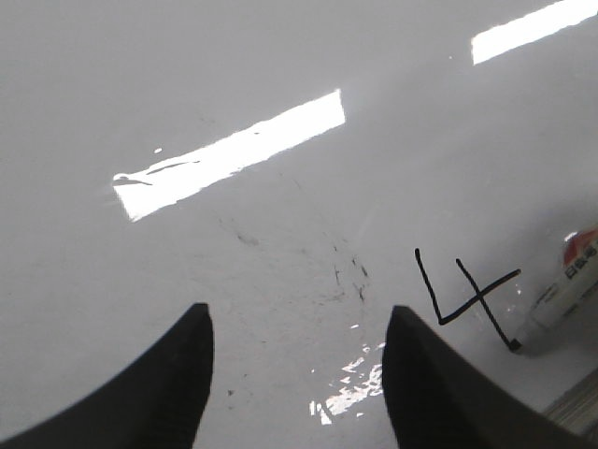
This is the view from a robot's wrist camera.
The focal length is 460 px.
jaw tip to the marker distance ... 16.6 cm
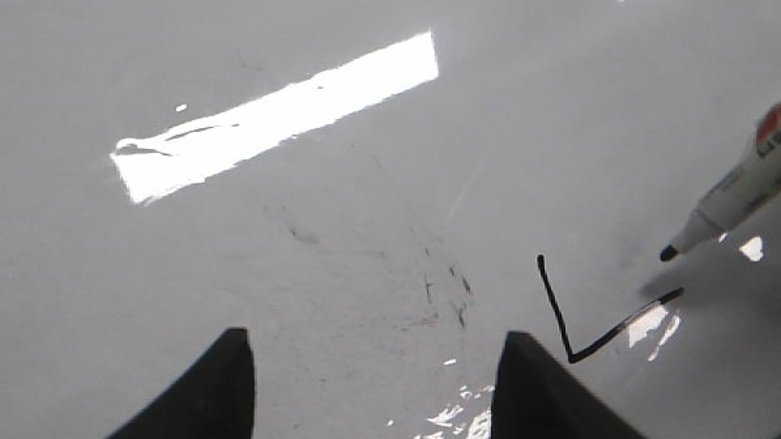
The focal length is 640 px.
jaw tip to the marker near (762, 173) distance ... 17.0 cm
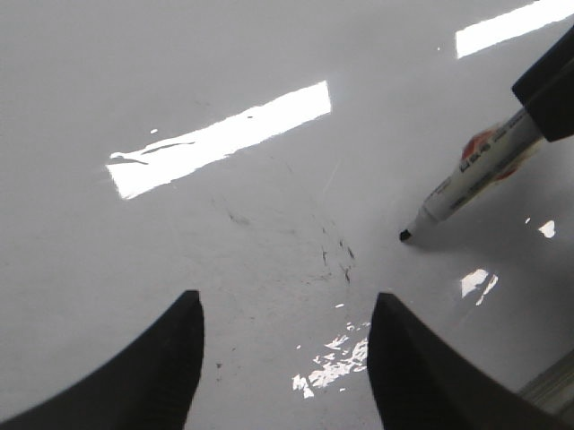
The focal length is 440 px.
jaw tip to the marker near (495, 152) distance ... 14.5 cm
